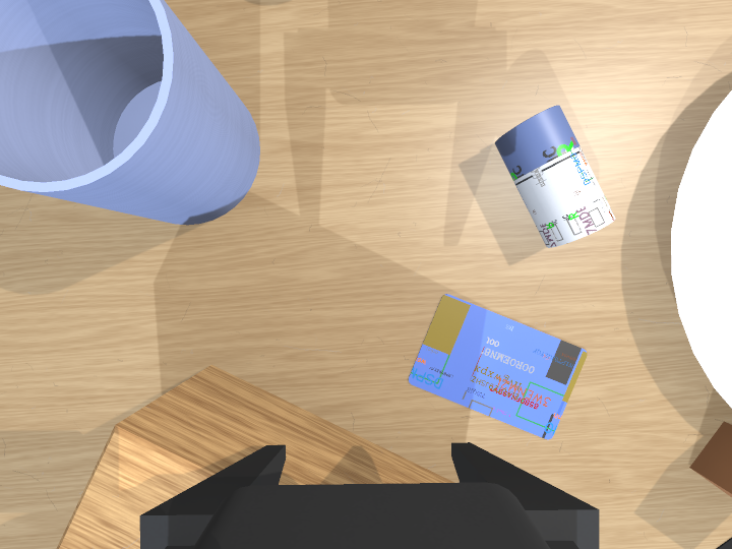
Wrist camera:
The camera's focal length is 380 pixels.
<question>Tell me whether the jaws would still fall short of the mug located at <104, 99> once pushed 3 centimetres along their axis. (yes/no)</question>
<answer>yes</answer>
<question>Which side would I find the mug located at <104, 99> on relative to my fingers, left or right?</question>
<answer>left</answer>
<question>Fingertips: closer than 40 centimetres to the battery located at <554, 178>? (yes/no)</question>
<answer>yes</answer>
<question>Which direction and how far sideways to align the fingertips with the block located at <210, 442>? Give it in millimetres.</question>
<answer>left 60 millimetres</answer>
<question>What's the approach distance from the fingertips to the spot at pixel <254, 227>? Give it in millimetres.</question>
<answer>about 66 millimetres</answer>
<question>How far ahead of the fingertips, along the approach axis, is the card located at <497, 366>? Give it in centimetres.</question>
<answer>about 6.5 centimetres</answer>
